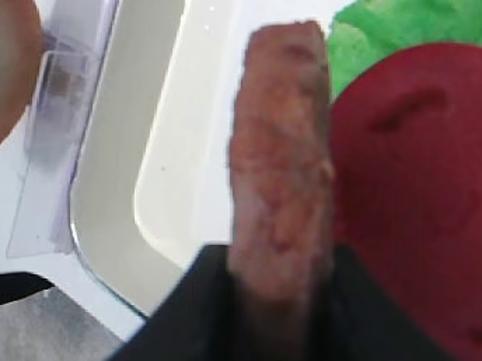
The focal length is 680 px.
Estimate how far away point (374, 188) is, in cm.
17.8
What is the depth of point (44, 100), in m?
0.272
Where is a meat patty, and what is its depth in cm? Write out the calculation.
Position in the image: (279, 160)
Opposite edges: (229, 264), (331, 264)
Span in the image = 331 - 229 = 102 px
Real span ≈ 1.6 cm
Distance from the camera = focal length × real span / span in the image = 680 × 1.6 / 102 = 10.7 cm
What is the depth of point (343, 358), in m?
0.086
